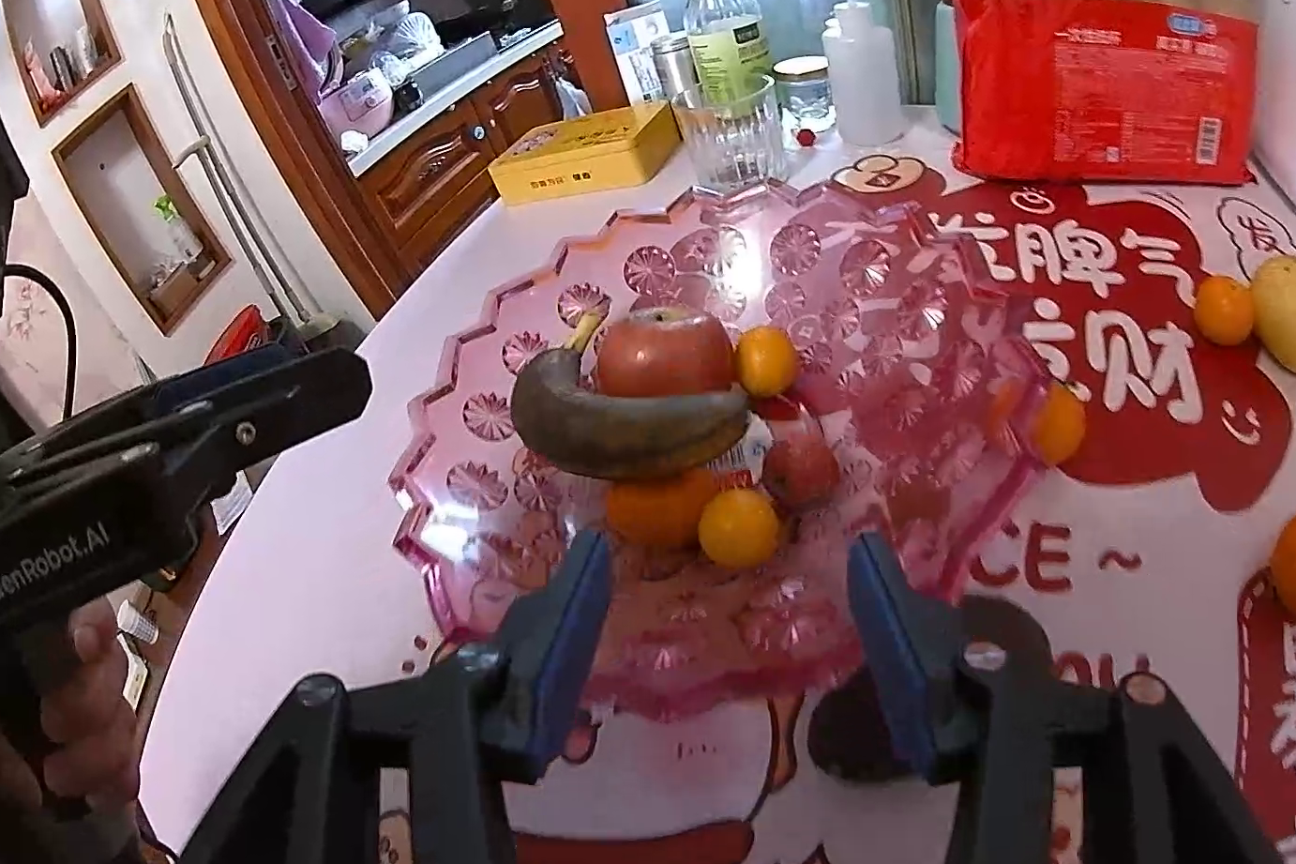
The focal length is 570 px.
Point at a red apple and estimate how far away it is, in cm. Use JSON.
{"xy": [662, 356], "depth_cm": 25.4}
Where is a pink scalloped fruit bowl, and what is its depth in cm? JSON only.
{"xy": [503, 351], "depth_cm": 29.0}
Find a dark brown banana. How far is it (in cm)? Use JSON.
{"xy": [625, 426], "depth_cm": 21.0}
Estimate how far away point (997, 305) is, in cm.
20.9
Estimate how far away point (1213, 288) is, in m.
0.232
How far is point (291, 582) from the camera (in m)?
0.283
